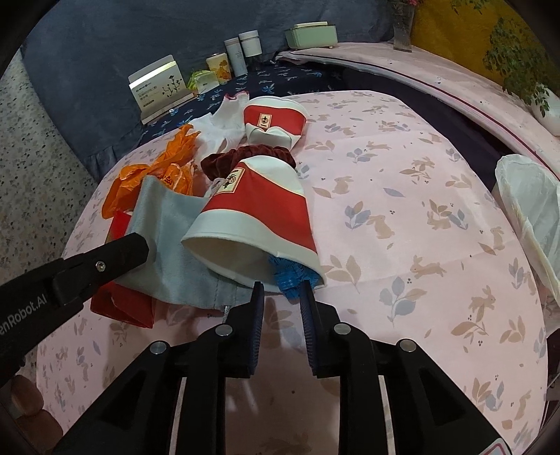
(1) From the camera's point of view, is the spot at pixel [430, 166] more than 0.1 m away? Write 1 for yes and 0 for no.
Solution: 1
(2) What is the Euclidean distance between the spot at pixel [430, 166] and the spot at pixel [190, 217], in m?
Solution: I'd say 0.237 m.
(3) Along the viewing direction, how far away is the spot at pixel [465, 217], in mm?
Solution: 143 mm, roughly.
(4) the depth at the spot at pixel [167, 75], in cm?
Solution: Somewhere near 59.7 cm.
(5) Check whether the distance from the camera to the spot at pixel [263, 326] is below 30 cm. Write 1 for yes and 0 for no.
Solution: 1
